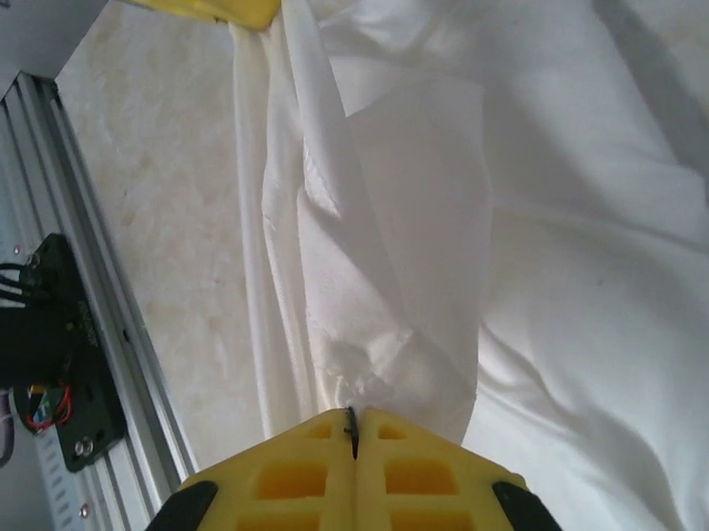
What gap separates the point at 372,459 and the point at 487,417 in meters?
0.147

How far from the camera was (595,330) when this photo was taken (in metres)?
0.183

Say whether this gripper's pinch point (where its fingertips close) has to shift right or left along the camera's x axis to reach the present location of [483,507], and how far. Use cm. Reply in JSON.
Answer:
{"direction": "right", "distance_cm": 1.6}

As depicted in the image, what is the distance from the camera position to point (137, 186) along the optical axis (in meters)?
0.345

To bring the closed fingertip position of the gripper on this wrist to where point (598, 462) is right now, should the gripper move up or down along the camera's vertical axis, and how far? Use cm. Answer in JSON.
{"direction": "down", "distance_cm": 4.4}

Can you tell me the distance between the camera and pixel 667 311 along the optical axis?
171 mm

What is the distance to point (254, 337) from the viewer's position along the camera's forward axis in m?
0.271

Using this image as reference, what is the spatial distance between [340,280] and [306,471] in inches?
1.74

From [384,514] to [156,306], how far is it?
0.991ft

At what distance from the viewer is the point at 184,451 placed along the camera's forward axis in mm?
294

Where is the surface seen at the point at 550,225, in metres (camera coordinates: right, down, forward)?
(0.088, -0.020, 0.195)

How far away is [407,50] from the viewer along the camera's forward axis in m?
0.239

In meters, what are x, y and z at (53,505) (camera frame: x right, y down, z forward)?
(-0.250, 0.195, 0.358)

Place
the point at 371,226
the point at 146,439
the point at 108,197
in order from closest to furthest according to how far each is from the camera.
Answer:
the point at 371,226 < the point at 146,439 < the point at 108,197

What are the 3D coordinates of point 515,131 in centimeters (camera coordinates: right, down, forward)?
(7.7, -6.6, 20.7)

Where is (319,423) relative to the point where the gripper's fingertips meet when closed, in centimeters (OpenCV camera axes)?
(-0.7, -0.6, -0.9)

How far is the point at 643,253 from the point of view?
17.7 centimetres

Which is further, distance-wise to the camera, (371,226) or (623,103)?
(623,103)

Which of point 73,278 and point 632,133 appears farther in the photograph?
point 73,278

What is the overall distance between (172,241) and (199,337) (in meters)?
0.077

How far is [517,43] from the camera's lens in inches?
8.29

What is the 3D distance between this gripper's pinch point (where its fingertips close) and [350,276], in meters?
0.035

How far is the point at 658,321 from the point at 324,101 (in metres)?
0.156

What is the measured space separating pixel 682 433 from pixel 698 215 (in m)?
0.085

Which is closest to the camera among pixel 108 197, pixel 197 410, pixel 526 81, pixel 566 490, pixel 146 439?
pixel 566 490

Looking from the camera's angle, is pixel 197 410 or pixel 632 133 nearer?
pixel 632 133

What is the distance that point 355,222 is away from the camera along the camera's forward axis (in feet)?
0.349
